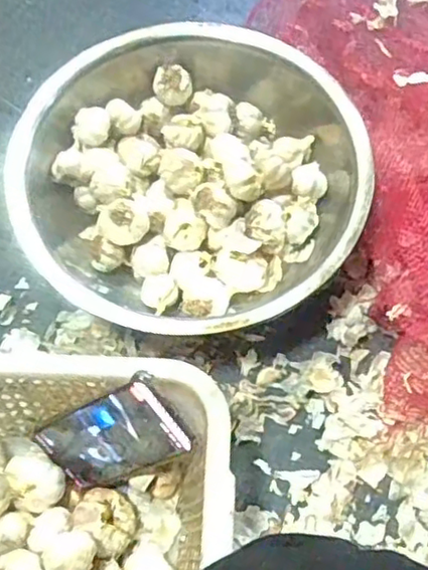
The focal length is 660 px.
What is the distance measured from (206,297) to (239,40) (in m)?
0.278

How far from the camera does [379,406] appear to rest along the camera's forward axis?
0.630 m

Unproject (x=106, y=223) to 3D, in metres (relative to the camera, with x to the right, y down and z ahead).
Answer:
(-0.110, -0.063, 0.697)

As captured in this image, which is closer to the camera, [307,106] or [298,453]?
[298,453]

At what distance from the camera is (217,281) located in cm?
69.6

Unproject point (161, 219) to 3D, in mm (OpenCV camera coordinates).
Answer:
(-54, -67, 700)

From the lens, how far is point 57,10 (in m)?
0.895

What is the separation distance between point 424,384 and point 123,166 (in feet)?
1.256

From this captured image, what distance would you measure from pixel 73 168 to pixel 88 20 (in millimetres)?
292

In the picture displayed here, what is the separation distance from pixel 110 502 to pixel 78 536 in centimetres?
4.4

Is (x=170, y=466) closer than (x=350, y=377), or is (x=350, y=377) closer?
(x=170, y=466)

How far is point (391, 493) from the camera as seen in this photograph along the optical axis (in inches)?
24.35

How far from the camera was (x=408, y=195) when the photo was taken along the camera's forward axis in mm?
654

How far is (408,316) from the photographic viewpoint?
592 mm

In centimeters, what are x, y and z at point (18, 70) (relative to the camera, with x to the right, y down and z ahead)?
(-23.9, -26.3, 85.2)

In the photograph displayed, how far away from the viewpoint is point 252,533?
0.612 m

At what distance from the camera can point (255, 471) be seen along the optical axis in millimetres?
643

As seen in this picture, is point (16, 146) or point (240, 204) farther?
point (240, 204)

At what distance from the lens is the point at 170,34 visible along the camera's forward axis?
72.7 cm

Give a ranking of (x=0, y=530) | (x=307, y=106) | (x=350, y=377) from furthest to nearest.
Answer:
1. (x=307, y=106)
2. (x=350, y=377)
3. (x=0, y=530)

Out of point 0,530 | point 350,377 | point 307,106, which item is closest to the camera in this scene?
point 0,530

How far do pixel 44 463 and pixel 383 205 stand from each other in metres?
0.422

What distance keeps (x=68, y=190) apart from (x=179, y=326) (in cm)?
22.6
